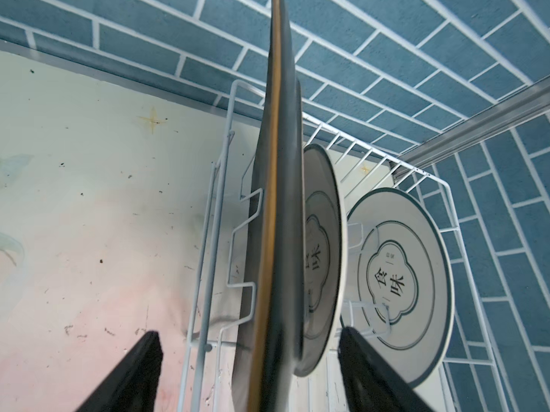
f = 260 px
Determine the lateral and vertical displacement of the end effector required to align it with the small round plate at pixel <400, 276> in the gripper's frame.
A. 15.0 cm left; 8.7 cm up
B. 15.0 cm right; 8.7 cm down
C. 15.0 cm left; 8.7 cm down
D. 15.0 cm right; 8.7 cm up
B
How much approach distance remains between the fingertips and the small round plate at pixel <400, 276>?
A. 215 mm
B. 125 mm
B
